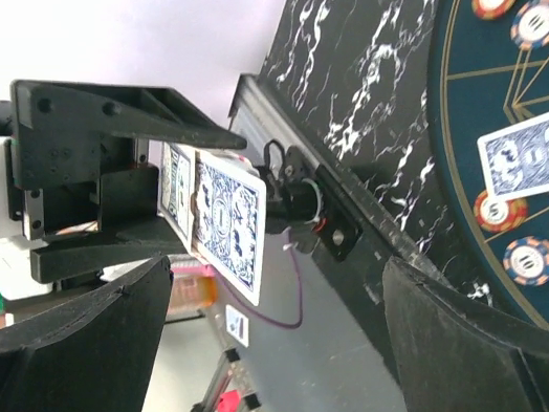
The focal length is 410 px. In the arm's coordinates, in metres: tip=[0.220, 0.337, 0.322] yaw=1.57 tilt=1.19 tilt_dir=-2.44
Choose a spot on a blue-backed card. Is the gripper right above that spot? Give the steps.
Blue-backed card: at (177, 169)
Going straight down, the gripper lands: right of the picture
Gap right in the picture ~ -0.137 m
Gap up in the picture ~ 0.037 m
Picture right, in the arm's axes = (cos(yaw), sin(yaw)) = (cos(1.57), sin(1.57)) = (0.001, 1.000)
Picture up, in the arm's axes = (-sin(yaw), cos(yaw)) = (-1.000, 0.001)
Move = gap right * picture right + gap up * picture up = -0.137 * (0.001, 1.000) + 0.037 * (-1.000, 0.001) = (-0.037, -0.137) m
Goal = tip + move = (0.220, 0.337) + (-0.037, -0.137) = (0.183, 0.200) m
Distance to move = sqrt((-0.037)**2 + (-0.137)**2) = 0.142 m
Lined up (within 0.02 m)? 0.142 >= 0.02, so no
